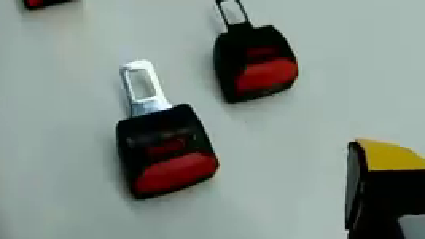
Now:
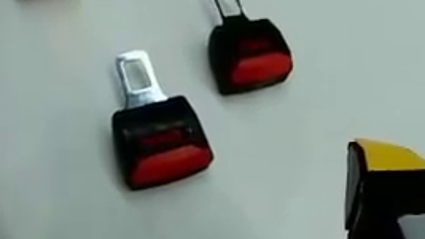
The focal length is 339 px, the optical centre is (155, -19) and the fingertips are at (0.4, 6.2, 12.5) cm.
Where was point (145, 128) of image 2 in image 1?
[149, 136]
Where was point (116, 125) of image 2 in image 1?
[121, 133]
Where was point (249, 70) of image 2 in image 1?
[254, 78]
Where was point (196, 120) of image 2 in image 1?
[201, 128]
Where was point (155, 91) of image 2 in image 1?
[159, 100]
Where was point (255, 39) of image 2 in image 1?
[260, 46]
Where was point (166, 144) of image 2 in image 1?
[171, 152]
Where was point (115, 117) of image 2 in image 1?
[119, 126]
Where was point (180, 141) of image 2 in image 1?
[185, 148]
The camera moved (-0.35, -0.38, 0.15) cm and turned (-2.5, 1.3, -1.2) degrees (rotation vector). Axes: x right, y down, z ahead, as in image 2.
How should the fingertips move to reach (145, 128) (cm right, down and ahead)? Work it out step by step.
Same point in image 1: (149, 136)
Lens distortion: too large to triangulate
Depth ≈ 18.0 cm
Right of the camera ≈ -0.6 cm
Down from the camera ≈ 8.3 cm
Offset = (right, down, depth) - fingertips = (-0.6, 8.3, 18.0) - (0.4, 6.2, 12.5) = (-1.0, 2.1, 5.5) cm
Is that point where the fingertips would close? no
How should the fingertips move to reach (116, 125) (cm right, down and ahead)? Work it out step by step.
Same point in image 1: (121, 133)
Lens distortion: too large to triangulate
Depth ≈ 18.5 cm
Right of the camera ≈ -2.2 cm
Down from the camera ≈ 8.4 cm
Offset = (right, down, depth) - fingertips = (-2.2, 8.4, 18.5) - (0.4, 6.2, 12.5) = (-2.6, 2.2, 6.0) cm
Is that point where the fingertips would close? no
